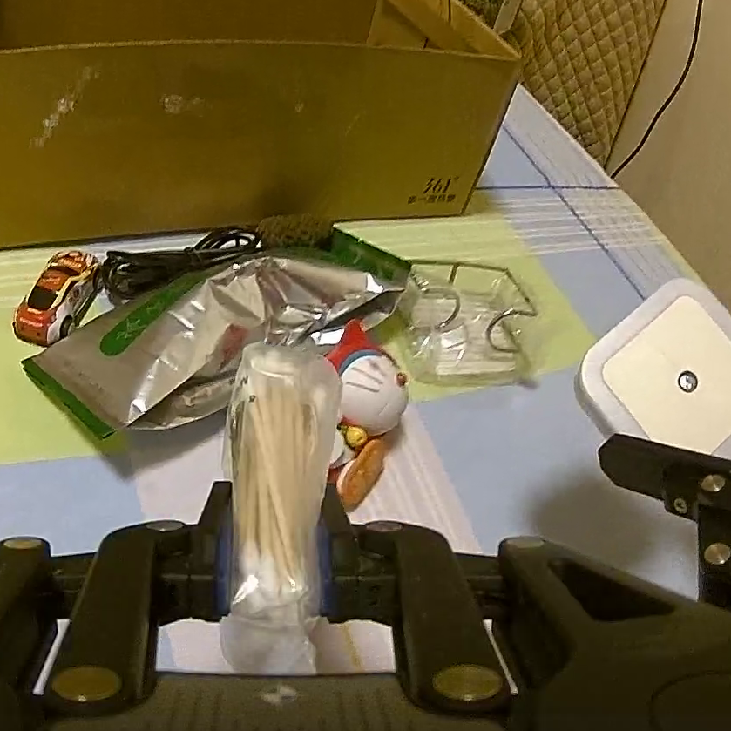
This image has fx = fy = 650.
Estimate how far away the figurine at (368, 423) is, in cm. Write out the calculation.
Physical span ≈ 7.2 cm
Opposite edges: (365, 331), (371, 487)
Span in pixels = √((371 − 365)² + (487 − 331)²) = 156 px
Depth = focal length × physical span / span in pixels = 650 × 7.2 / 156 = 30.0 cm
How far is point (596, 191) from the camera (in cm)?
51.4
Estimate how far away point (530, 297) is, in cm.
40.4
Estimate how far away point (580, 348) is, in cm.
38.2
